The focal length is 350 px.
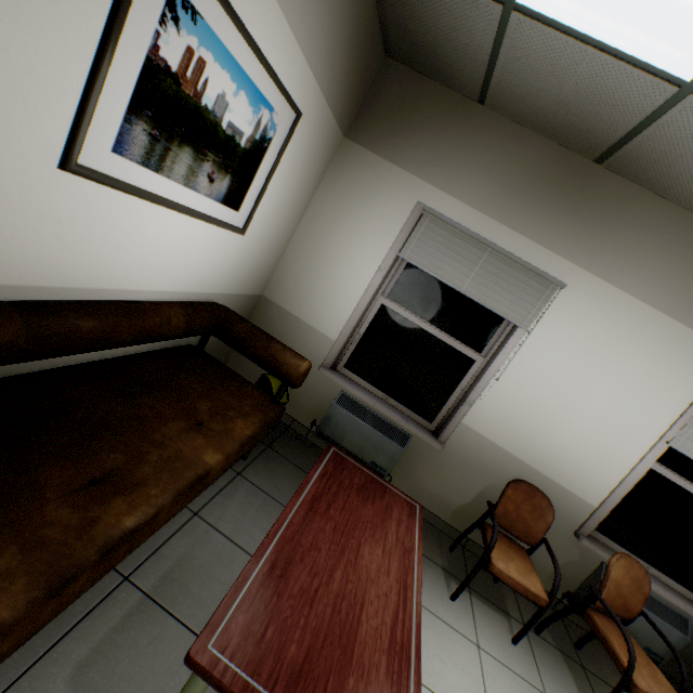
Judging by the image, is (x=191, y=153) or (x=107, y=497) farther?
(x=191, y=153)

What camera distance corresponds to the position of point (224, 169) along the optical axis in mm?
1981

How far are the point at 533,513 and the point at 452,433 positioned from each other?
0.88 m

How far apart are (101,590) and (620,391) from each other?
3.64m

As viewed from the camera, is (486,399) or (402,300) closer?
(486,399)

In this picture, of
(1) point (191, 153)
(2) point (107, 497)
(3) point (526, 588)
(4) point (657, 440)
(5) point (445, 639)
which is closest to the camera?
(2) point (107, 497)

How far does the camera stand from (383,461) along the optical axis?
3.22 metres

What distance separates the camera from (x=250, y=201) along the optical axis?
93.4 inches

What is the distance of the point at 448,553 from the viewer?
3.05 m

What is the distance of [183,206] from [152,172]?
0.26 meters

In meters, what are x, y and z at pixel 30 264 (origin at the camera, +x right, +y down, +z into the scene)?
(-1.24, -0.32, 1.36)

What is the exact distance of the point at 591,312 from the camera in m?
2.81

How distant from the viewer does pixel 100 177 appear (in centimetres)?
137

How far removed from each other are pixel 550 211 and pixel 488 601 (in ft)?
10.4

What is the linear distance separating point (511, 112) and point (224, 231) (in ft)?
7.65

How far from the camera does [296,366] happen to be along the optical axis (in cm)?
249

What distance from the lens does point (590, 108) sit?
2184 millimetres

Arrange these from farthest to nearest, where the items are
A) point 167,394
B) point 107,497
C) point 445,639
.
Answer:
point 445,639 → point 167,394 → point 107,497

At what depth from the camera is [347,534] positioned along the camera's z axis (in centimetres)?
181

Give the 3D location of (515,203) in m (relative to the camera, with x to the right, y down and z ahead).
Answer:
(1.38, -1.17, 2.83)

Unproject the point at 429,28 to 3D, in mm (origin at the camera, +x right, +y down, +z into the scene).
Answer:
(554, -2125, 2316)

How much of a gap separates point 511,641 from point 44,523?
302cm

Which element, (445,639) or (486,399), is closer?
(445,639)
